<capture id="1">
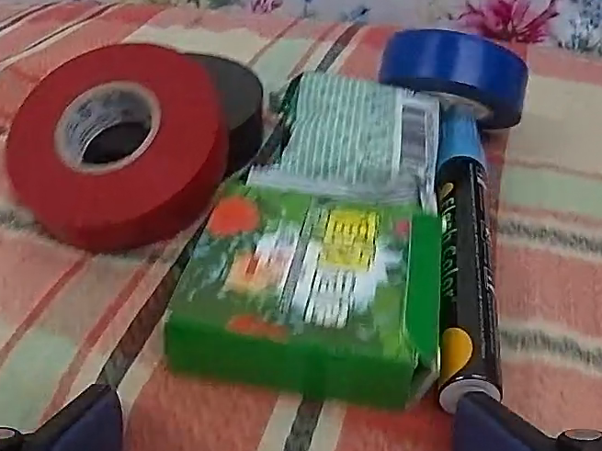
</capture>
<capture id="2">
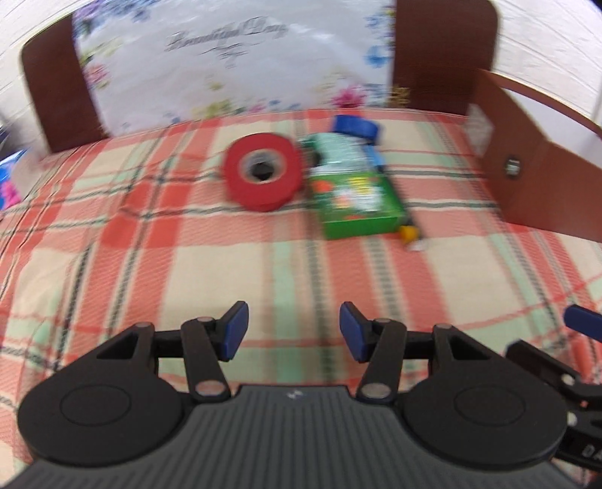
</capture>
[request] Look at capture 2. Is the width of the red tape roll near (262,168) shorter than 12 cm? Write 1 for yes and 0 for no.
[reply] 1
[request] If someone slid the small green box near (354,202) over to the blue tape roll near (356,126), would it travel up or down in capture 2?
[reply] up
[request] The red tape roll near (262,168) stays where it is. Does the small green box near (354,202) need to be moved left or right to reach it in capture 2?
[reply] left
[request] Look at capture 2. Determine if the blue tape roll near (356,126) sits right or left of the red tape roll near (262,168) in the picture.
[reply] right
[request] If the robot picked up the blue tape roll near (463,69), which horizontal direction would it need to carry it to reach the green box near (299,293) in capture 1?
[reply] left
